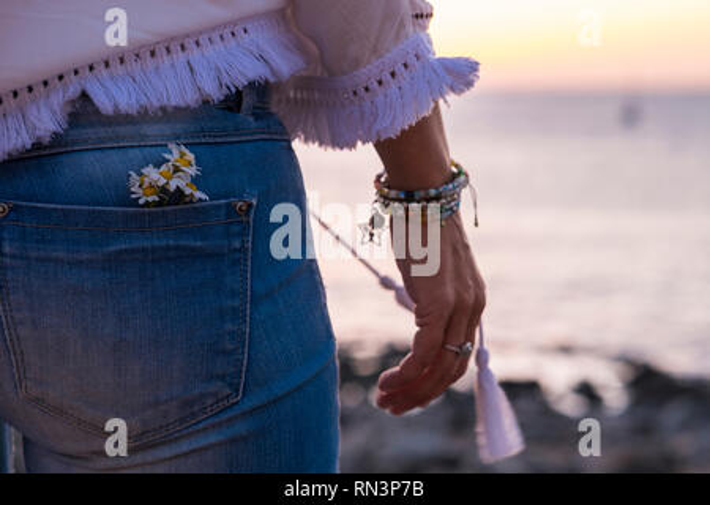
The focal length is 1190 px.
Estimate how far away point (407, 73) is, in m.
0.629
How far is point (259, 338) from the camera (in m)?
0.584
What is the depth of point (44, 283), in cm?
55.2
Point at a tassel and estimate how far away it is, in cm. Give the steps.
Pixel: (494, 414)
Edge pixels: (478, 325), (502, 458)
Apparent size = sqrt((502 - 478)**2 + (458 - 325)**2) = 135 px
Physical size ~ 8.5 cm
Distance from the camera = focal length * physical size / apparent size = 1190 * 8.5 / 135 = 74.9 cm
